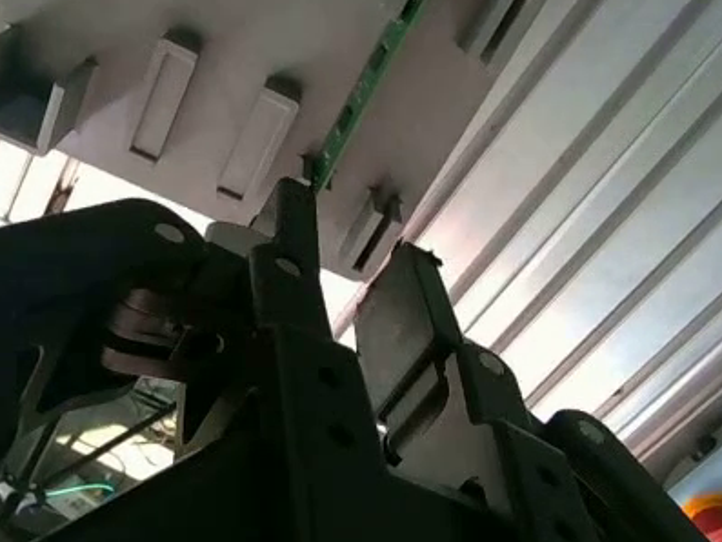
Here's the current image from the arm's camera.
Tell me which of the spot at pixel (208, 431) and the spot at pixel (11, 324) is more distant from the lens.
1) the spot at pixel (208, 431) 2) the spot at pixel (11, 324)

1)

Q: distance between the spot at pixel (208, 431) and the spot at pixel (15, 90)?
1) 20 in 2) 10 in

2)

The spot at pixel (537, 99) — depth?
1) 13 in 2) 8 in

1)

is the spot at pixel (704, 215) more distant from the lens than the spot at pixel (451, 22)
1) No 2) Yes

2)

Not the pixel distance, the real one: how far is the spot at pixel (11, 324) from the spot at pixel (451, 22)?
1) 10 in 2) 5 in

1)

